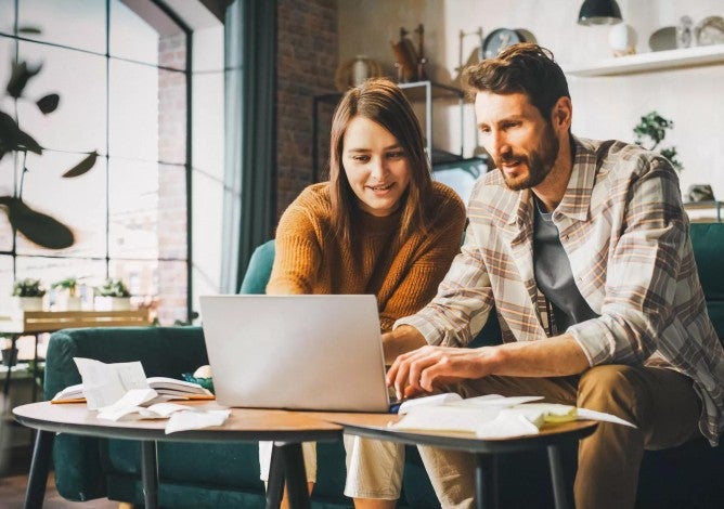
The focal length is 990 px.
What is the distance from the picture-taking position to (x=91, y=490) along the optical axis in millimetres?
2703

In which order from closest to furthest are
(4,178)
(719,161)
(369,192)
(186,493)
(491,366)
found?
(491,366)
(369,192)
(186,493)
(4,178)
(719,161)

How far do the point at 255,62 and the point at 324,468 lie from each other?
3.54m

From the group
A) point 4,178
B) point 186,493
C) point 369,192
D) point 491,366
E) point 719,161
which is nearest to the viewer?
point 491,366

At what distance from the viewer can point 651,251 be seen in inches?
65.4

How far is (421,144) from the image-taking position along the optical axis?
2.27 m

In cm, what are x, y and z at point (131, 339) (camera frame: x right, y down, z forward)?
(-62, 23, 266)

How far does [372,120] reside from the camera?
2227mm

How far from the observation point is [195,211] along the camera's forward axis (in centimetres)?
560

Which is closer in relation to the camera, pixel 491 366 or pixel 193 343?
pixel 491 366

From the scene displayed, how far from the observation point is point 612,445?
1.43m

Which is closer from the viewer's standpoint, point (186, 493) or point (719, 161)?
point (186, 493)

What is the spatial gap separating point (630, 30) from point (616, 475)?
4.32 metres

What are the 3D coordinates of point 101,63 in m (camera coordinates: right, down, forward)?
(-1.38, -1.01, 5.23)

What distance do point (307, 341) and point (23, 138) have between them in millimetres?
992

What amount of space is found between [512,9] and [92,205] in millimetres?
2623

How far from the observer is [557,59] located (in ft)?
18.4

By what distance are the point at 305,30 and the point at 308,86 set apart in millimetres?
337

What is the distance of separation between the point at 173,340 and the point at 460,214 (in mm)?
914

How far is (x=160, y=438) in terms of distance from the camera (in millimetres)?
1313

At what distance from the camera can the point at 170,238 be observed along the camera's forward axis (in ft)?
18.4

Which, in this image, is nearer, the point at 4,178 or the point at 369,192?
the point at 369,192

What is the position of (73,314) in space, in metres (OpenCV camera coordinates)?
(-1.27, 0.26, 4.36)
